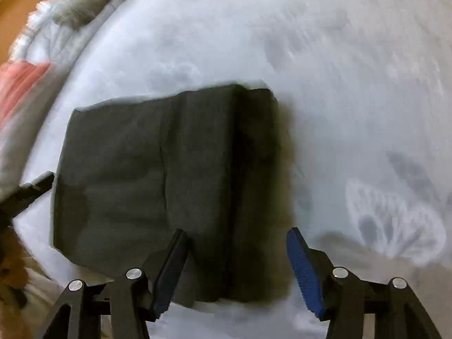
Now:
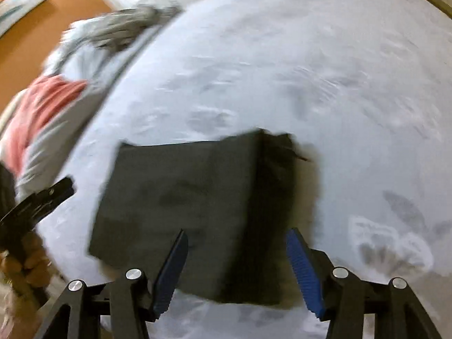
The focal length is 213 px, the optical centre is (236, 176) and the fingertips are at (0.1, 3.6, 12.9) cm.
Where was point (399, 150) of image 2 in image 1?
[399, 103]
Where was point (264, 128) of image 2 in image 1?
[235, 83]
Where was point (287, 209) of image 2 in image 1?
[268, 175]
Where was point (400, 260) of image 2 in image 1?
[410, 237]
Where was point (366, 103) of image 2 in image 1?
[354, 50]
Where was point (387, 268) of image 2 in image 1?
[394, 248]
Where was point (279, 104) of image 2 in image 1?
[250, 55]
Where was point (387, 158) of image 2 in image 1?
[385, 112]
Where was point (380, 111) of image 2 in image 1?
[372, 59]
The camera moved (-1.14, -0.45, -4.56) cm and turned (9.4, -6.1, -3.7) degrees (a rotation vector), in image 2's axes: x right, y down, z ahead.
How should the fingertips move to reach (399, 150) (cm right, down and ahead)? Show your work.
Match in image 1: (399, 103)
Lens distortion: too large to triangulate
Estimated depth ≈ 17.5 cm
Right of the camera ≈ 17.3 cm
Down from the camera ≈ -2.8 cm
Offset = (right, down, depth) - fingertips = (17.3, -2.8, 17.5) - (0.1, 3.6, 12.9) = (17.2, -6.4, 4.6) cm
Would closing now pinch that exact spot? no
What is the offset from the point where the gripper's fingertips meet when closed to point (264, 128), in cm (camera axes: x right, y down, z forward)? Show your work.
Match in image 1: (235, 83)
Lens distortion: small
With the camera's turn undone = (235, 83) rotated by (-9.4, 6.1, 3.7) degrees = (262, 123)
Disparity in y = 123 - 128 = -5 px, too small to triangulate
Estimated depth ≈ 26.9 cm
Right of the camera ≈ 3.7 cm
Down from the camera ≈ -6.3 cm
Offset = (right, down, depth) - fingertips = (3.7, -6.3, 26.9) - (0.1, 3.6, 12.9) = (3.6, -9.9, 14.0) cm
Would closing now pinch that exact spot? no
